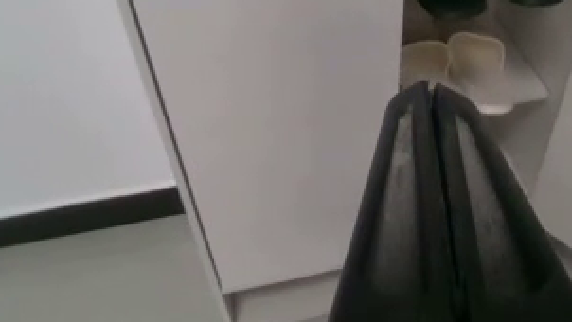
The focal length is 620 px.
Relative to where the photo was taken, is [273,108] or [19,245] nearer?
[273,108]

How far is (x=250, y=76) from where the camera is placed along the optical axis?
2.033 feet

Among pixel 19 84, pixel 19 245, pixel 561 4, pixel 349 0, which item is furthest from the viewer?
pixel 19 245

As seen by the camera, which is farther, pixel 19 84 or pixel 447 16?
pixel 19 84

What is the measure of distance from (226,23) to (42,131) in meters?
0.553

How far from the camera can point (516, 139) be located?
0.961 meters

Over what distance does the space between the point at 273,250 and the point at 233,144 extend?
22.0 centimetres

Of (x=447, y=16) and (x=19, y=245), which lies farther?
(x=19, y=245)

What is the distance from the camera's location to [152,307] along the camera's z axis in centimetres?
108.2

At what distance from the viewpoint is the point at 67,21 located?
2.891 feet

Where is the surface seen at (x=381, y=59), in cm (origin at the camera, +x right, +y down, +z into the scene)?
(10.0, -10.6, 63.9)

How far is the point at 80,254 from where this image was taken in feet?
3.801

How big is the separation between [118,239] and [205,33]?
0.687 metres

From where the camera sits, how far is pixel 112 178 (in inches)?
43.99

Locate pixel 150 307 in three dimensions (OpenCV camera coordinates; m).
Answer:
(-0.217, 0.240, 1.082)

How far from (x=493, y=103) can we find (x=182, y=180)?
41.3cm

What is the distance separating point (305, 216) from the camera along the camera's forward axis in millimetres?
811

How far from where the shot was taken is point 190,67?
596mm

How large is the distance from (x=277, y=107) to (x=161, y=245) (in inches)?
22.71

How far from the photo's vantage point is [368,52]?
62.7 centimetres

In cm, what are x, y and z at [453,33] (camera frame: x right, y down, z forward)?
(25.6, -19.6, 92.0)

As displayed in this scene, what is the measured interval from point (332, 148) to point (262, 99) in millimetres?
121

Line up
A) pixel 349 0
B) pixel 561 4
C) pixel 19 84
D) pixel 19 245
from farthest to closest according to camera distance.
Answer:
pixel 19 245 > pixel 19 84 > pixel 561 4 > pixel 349 0
